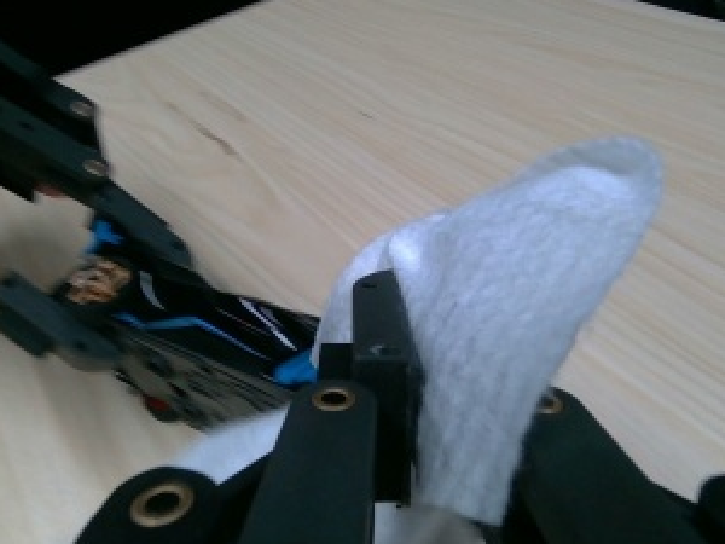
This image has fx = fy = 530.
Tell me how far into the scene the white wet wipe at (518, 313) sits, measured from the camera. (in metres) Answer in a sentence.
From the lens, the white wet wipe at (518, 313) is about 0.075 metres away.
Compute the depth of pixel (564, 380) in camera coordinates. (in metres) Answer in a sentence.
In this image, the depth of pixel (564, 380) is roughly 0.188 metres.
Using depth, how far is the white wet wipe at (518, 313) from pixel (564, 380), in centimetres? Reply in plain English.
Straight-line distance, the white wet wipe at (518, 313) to pixel (564, 380): 12.8 centimetres.
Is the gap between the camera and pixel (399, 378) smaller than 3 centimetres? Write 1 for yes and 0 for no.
0
